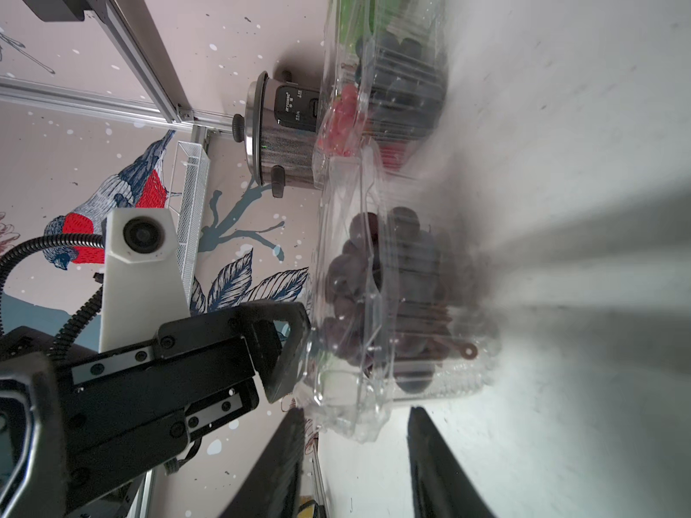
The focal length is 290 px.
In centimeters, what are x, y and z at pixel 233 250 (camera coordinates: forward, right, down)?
(77.0, -29.1, -2.2)

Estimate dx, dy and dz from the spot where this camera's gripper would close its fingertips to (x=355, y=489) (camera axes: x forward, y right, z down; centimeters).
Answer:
(23.9, 0.8, 19.6)

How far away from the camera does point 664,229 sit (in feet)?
0.23

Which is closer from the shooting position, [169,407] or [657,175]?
[657,175]

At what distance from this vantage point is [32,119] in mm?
715

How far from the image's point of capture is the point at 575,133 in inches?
3.62

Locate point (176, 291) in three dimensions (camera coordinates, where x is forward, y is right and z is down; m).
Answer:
(0.206, -0.117, 0.021)

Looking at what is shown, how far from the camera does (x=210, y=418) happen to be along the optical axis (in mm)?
189

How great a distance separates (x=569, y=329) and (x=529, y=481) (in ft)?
0.18

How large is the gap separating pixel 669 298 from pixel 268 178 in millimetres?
595

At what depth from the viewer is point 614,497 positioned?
0.08 metres

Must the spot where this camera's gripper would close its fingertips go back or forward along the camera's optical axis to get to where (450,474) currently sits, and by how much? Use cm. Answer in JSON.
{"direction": "back", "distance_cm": 2.9}

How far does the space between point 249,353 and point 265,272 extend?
1.916ft

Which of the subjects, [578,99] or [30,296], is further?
[30,296]

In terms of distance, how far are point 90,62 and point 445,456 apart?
894mm

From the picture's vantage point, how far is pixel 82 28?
54.6cm

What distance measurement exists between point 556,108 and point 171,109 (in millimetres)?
815

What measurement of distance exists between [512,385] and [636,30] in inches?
4.48

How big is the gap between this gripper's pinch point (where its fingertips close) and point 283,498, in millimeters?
30

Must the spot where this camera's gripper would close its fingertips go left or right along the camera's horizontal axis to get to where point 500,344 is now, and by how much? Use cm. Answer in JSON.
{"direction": "right", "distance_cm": 6.4}

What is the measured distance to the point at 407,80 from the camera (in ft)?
0.59

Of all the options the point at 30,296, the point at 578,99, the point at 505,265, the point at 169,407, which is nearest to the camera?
the point at 578,99

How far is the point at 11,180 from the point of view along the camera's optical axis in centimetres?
70.0

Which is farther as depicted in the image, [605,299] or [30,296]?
[30,296]

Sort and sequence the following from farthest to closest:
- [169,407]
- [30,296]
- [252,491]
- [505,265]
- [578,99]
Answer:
[30,296], [169,407], [505,265], [578,99], [252,491]

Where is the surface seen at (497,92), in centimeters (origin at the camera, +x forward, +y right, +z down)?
(13.2, 7.1, -7.2)

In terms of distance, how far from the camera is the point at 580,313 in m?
0.09
